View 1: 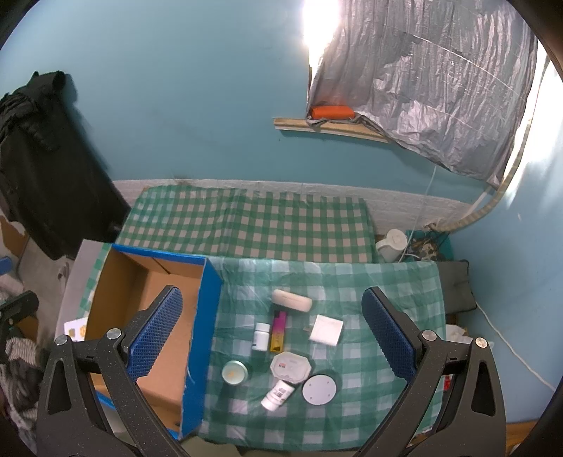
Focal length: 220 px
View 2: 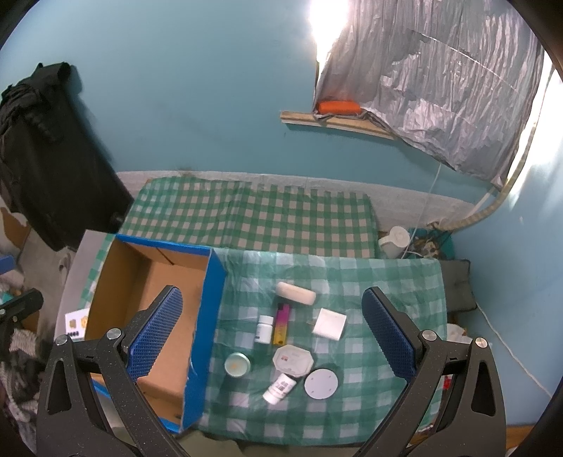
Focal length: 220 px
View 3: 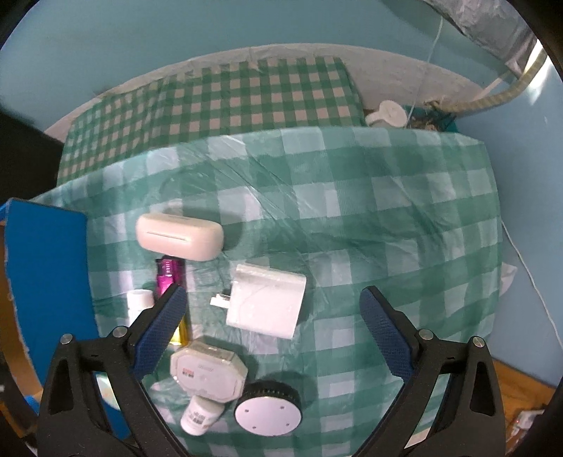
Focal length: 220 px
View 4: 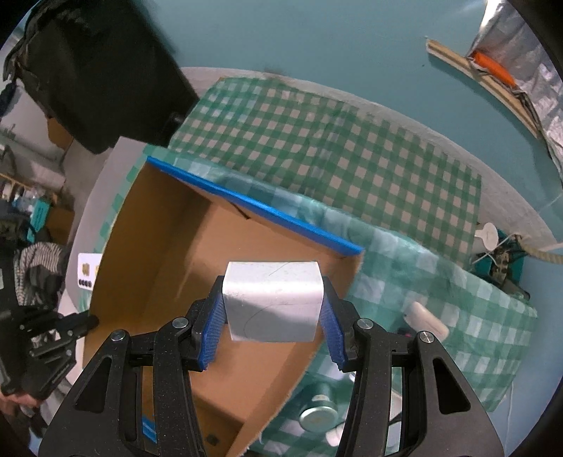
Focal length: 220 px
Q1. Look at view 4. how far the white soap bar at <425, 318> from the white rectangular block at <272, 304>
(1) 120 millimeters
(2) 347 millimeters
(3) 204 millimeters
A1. (3)

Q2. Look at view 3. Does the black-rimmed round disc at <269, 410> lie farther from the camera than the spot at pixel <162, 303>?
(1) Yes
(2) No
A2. (1)

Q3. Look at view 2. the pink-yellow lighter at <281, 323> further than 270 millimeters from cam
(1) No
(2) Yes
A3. (2)

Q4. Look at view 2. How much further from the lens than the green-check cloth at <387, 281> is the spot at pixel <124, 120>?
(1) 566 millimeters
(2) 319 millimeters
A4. (2)

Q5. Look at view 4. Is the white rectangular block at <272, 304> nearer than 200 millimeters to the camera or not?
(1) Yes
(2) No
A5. (1)

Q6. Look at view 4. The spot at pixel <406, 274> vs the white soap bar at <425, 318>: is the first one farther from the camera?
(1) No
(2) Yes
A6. (2)

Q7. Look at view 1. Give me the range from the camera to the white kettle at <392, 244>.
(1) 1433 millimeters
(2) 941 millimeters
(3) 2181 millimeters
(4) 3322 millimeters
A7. (2)

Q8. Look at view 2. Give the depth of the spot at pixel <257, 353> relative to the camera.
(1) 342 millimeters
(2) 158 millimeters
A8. (1)

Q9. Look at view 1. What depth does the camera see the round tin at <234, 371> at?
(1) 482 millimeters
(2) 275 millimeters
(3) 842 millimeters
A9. (2)

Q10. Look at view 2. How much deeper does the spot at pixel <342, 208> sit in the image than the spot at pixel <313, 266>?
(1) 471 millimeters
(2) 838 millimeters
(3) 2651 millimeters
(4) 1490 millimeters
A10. (1)

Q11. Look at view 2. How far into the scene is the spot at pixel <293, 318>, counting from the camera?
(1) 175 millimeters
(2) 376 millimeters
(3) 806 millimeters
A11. (2)

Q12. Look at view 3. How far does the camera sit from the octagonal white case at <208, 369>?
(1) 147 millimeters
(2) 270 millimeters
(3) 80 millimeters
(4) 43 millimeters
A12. (1)

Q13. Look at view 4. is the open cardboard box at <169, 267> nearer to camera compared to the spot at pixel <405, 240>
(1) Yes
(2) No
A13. (2)

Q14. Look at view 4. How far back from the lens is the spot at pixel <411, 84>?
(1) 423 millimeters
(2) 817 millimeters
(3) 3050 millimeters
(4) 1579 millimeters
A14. (1)

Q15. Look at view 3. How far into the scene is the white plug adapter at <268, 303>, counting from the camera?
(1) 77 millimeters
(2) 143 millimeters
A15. (2)

